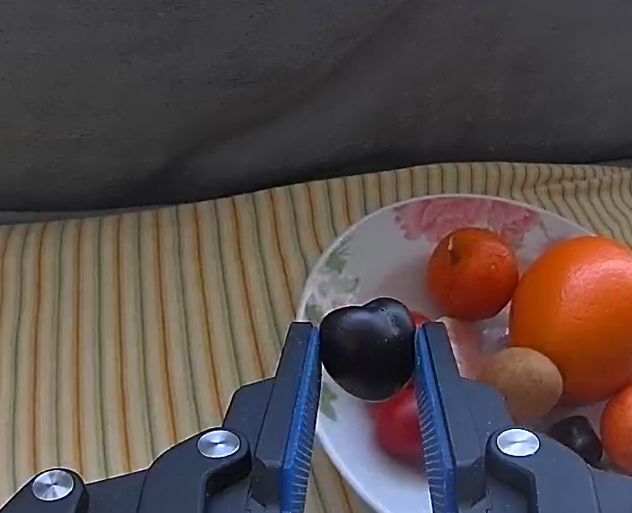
- Determine whether point (355, 415) or point (536, 32) is closer to the camera.
A. point (536, 32)
B. point (355, 415)
- B
- how far away is point (536, 32) from point (81, 442)
A. 2.5 in
B. 11.3 in
C. 24.0 in
D. 5.3 in
- B
- Would you say point (81, 442) or point (167, 254) is farther from the camera?
A. point (81, 442)
B. point (167, 254)
- B
- What is the depth value of point (170, 145)?
A. 6.7 in
B. 19.6 in
C. 9.6 in
D. 13.7 in
- C
- distance camera point (488, 61)
A. 10.4 in
B. 4.9 in
C. 2.3 in
- A
- How far off is point (276, 15) from whoever took this picture?
A. 2.8 in
B. 8.1 in
C. 1.6 in
D. 4.7 in
- B
- Calculate the distance from point (276, 15) to point (355, 415).
A. 6.1 in
B. 4.1 in
- A
